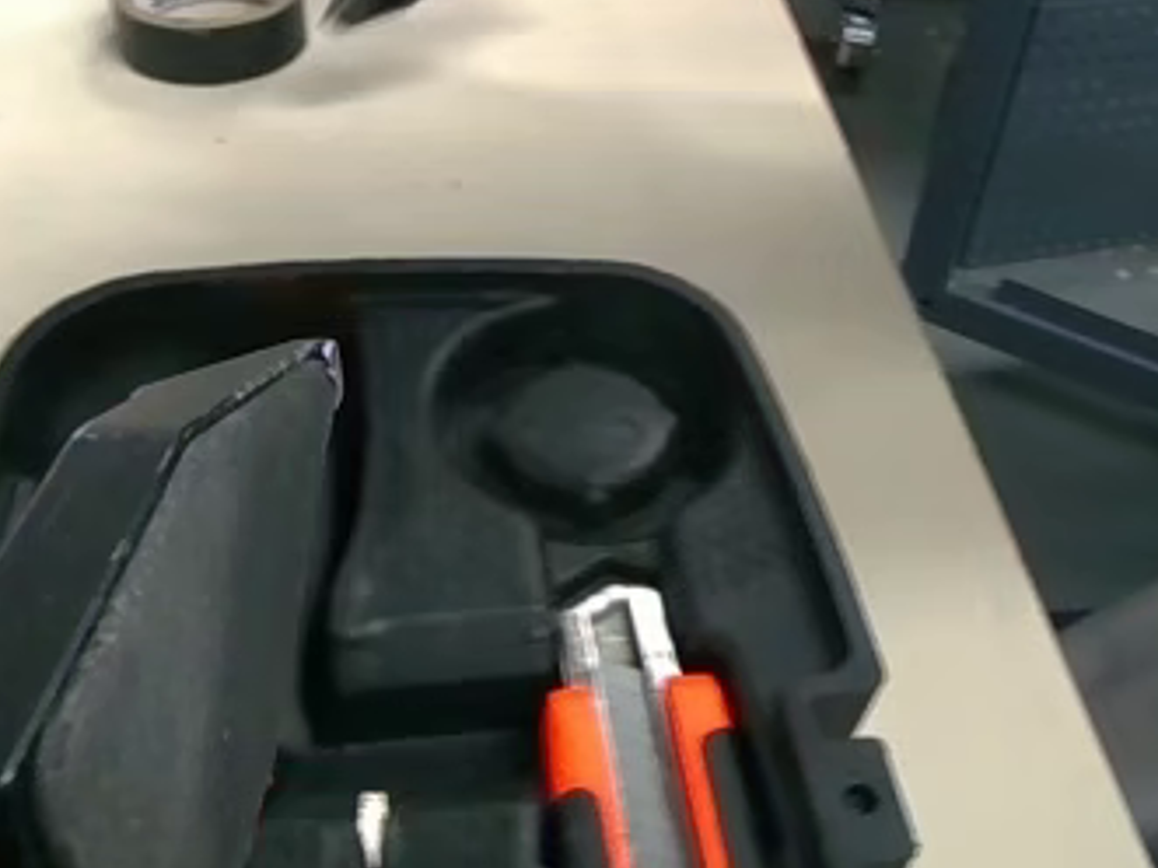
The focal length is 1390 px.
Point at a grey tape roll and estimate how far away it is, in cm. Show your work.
Location: (208, 8)
Edge pixels: (114, 17), (303, 4)
Size in pixels = √((303 − 114)² + (17 − 4)²) = 189 px
Actual size ≈ 4.8 cm
Depth = focal length × actual size ÷ size in pixels = 1390 × 4.8 ÷ 189 = 35.3 cm
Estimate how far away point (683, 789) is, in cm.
20.7
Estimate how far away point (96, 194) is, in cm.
32.6
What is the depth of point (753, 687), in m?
0.217
